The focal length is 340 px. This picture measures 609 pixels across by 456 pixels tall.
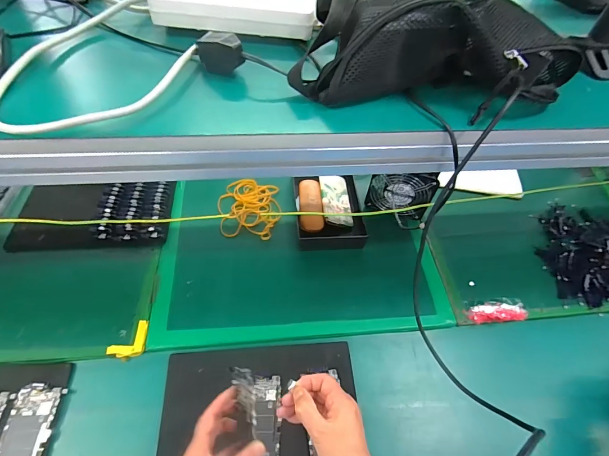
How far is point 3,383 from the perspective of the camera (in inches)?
23.45

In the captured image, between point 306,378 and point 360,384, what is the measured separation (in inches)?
14.82

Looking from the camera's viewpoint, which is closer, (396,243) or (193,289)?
(193,289)

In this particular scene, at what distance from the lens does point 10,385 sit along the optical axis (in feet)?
1.949

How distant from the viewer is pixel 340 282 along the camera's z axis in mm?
767

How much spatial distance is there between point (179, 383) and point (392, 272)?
0.503 meters

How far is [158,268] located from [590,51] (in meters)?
0.795

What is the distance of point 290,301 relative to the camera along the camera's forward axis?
0.739 meters

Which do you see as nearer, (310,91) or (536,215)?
(310,91)

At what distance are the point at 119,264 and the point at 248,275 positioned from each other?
0.915 feet

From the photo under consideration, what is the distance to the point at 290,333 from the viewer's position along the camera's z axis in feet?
2.275

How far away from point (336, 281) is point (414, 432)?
1.073ft

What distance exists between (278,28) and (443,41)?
0.603 ft

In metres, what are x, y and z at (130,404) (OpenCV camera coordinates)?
(-0.321, 0.326, 0.621)

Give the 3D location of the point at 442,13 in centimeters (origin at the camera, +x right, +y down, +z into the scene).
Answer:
(11.8, -18.3, 28.6)

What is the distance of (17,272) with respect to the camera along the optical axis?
711 millimetres

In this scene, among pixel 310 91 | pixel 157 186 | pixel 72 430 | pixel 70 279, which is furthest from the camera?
pixel 157 186

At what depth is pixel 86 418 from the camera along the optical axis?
1.938 feet

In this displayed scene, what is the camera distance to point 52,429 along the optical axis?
22.24 inches

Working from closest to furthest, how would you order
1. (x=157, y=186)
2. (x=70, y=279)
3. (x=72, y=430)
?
(x=72, y=430) < (x=70, y=279) < (x=157, y=186)

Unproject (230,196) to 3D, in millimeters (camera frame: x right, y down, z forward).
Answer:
(-188, -79, 851)

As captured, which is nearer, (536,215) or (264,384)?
(264,384)

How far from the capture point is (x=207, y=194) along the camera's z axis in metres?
0.894
